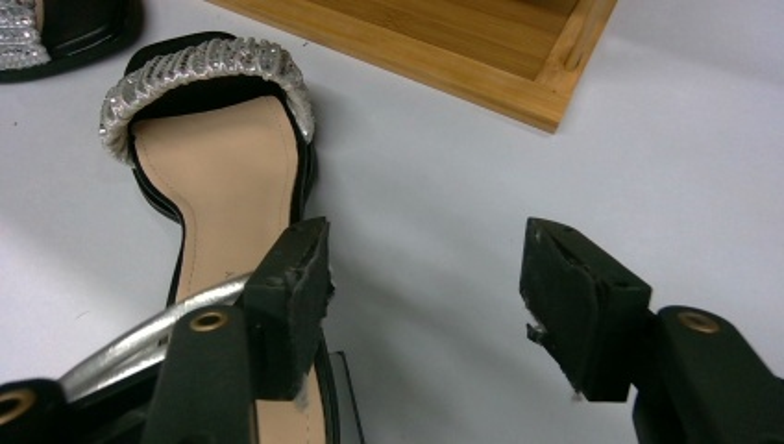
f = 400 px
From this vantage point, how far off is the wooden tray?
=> Approx. 22.2 cm.
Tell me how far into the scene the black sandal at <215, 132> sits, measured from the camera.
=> Approx. 19.9 cm.
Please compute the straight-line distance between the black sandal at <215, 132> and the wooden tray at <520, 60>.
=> Approx. 16.7 cm.
